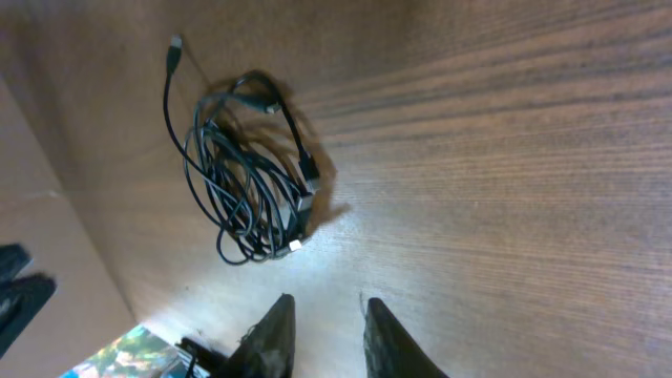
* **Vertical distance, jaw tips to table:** 11.0 cm
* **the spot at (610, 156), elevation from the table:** 0.0 cm
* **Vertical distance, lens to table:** 16.2 cm
